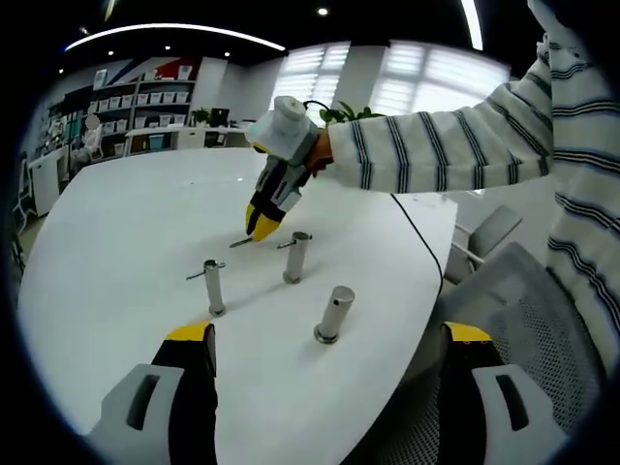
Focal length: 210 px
For this image, determine the depth of point 358,400. -> 0.138 m
Report the depth value at point 373,289. -> 0.284 m
Length of the straight line joining point 358,400 and point 373,289? -> 0.167 m
How far does the camera sit from point 204,81? -> 3.249 m
what is distance of point 230,249 to the camera -> 0.276 m
Estimate how far from the lens point 411,169 is. -> 0.233 m
Which is the more distant of point 287,400 and point 187,112? -> Point 187,112
